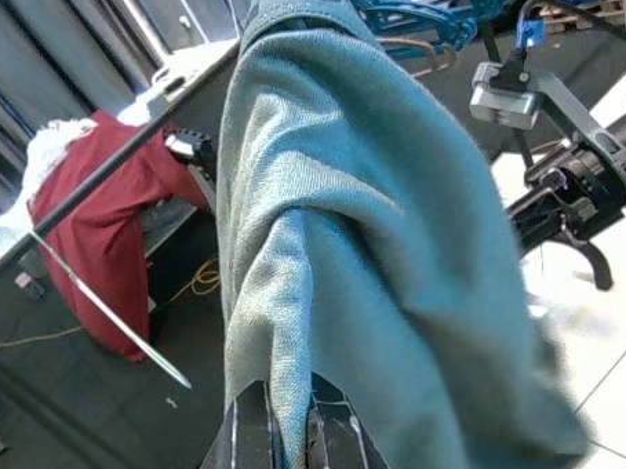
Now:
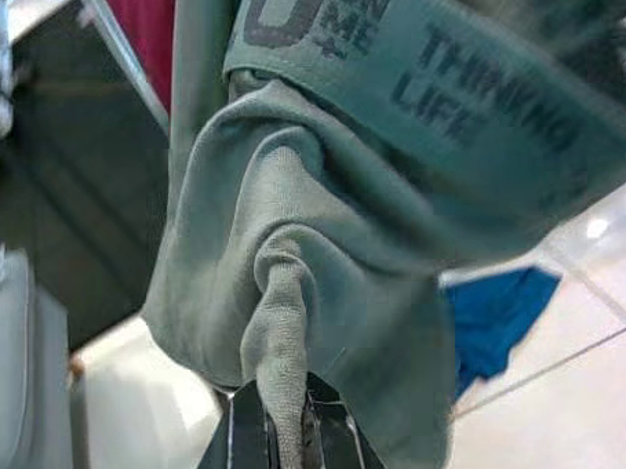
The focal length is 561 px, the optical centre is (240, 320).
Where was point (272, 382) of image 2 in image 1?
moved
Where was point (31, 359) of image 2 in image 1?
out of view
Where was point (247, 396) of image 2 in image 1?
on the gripper
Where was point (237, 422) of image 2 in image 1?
on the gripper
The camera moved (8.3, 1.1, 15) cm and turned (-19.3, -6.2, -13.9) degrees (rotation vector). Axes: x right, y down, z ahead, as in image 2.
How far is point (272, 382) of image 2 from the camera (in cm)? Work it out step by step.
In image 1: it moved, so can't triangulate
Estimated depth ≈ 9.0 cm
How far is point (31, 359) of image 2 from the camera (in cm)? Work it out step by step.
In image 1: out of view, so can't triangulate
Estimated depth ≈ 99.1 cm
